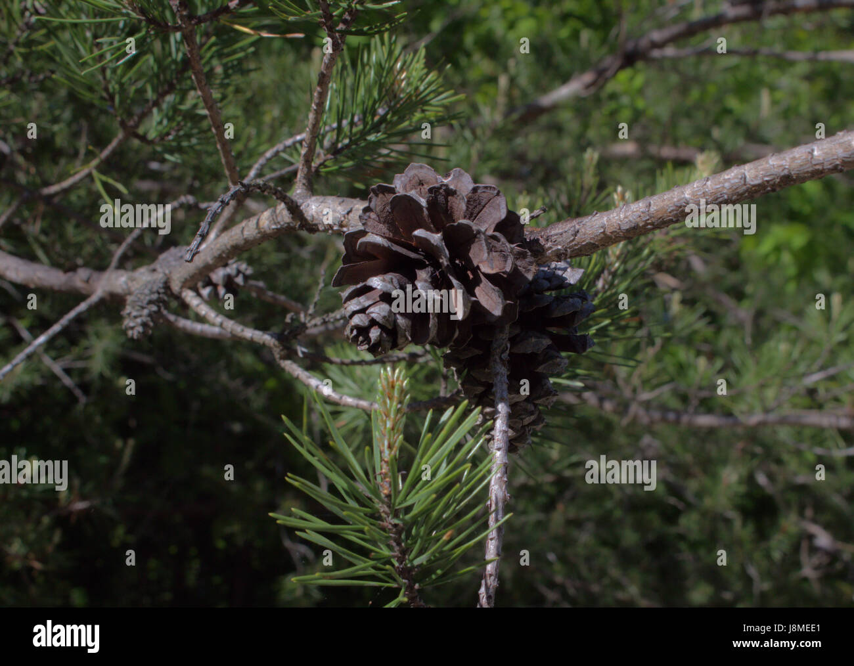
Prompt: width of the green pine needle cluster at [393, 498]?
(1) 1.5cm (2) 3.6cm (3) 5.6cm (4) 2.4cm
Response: (3) 5.6cm

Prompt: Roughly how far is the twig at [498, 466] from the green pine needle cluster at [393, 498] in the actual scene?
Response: 2.7cm

